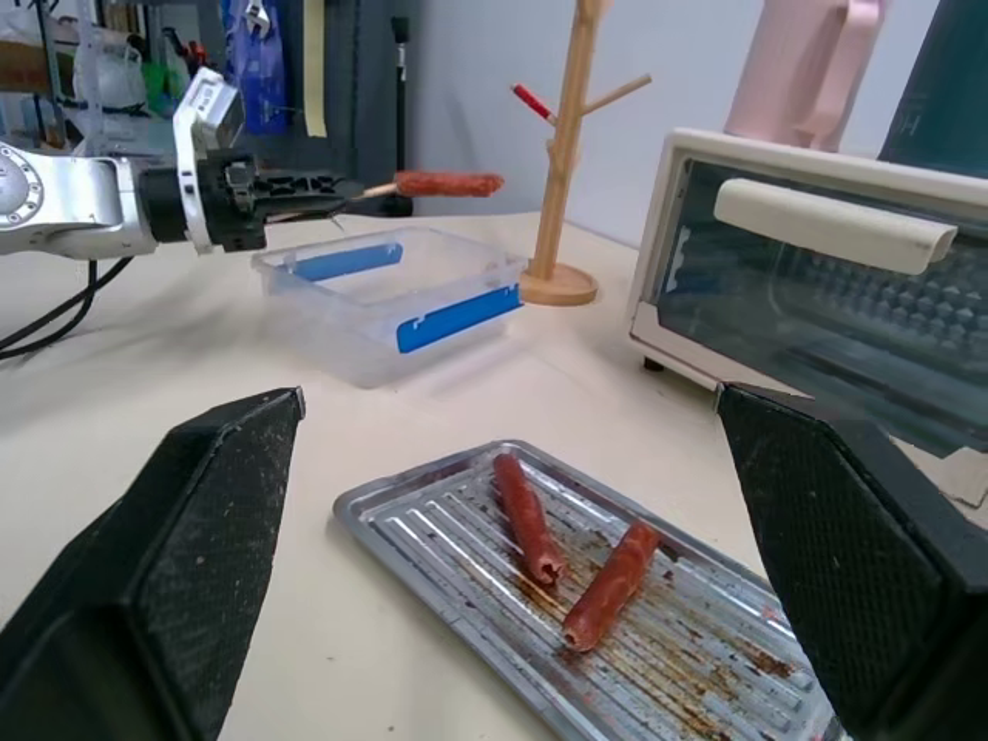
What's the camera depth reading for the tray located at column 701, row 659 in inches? ~9 in
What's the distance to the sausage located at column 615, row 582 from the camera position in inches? ~10 in
